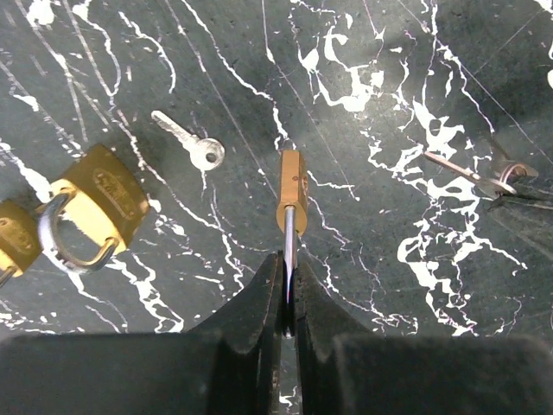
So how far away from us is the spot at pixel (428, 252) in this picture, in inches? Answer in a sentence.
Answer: The camera depth at the spot at pixel (428, 252) is 9.5 inches.
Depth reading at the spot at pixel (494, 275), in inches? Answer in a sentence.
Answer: The z-distance from the camera to the spot at pixel (494, 275) is 9.8 inches.
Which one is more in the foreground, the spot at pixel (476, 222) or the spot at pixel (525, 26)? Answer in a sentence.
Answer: For the spot at pixel (476, 222) versus the spot at pixel (525, 26), closer to the camera is the spot at pixel (525, 26).
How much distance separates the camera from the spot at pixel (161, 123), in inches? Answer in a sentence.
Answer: The depth of the spot at pixel (161, 123) is 7.8 inches.
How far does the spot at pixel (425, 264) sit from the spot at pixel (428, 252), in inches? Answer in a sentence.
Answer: Going straight from the spot at pixel (428, 252) to the spot at pixel (425, 264) covers 0.4 inches.
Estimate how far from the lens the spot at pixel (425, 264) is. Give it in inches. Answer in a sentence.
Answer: The estimated depth of the spot at pixel (425, 264) from the camera is 9.7 inches.
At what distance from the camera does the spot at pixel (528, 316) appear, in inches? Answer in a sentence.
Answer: Seen from the camera, the spot at pixel (528, 316) lies at a depth of 10.7 inches.
